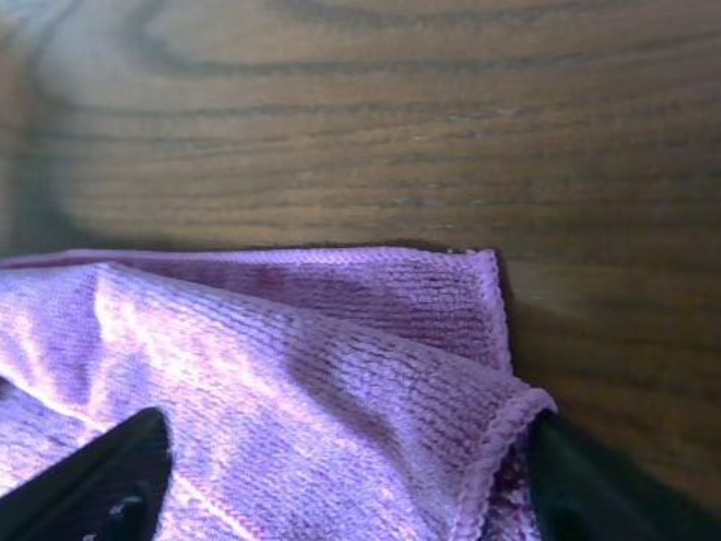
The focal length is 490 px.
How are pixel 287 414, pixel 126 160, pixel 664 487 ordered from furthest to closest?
pixel 126 160, pixel 287 414, pixel 664 487

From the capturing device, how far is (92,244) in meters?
0.22

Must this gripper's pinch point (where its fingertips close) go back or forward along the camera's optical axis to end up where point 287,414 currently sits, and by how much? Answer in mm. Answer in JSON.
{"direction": "forward", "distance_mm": 30}

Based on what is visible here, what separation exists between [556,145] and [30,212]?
0.876 ft

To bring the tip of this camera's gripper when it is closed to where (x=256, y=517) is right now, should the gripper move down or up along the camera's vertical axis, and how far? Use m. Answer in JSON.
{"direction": "down", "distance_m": 0.030}

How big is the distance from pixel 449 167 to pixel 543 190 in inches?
0.95

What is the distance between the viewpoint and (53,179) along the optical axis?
0.25m

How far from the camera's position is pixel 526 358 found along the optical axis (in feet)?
0.36

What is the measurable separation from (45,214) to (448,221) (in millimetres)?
225

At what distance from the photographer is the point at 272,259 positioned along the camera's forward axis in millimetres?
153

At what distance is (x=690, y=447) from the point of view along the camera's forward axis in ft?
0.30

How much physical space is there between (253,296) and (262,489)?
5.2 cm

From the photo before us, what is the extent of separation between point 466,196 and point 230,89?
0.10 meters

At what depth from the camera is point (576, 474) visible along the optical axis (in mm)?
76

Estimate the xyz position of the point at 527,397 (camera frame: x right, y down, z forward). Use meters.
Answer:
(0.030, 0.023, 0.090)

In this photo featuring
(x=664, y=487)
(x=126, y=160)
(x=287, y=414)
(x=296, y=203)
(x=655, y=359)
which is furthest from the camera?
(x=126, y=160)

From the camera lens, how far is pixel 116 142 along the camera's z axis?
21.5 cm

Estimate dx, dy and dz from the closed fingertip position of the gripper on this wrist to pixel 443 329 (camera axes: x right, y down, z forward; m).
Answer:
(0.024, -0.020, 0.023)

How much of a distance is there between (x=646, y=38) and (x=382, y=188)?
0.07 metres

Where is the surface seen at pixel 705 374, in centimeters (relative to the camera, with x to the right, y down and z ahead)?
(6.4, 1.9, 9.3)

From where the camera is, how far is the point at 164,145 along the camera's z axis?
0.19 m

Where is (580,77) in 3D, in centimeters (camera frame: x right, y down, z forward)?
(4.9, -4.3, 11.0)

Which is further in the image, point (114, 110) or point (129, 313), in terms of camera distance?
point (114, 110)

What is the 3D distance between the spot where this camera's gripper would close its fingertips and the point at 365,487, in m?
0.02

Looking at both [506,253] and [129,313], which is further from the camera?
[129,313]

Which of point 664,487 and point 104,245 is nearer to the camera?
point 664,487

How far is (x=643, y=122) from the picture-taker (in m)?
0.10
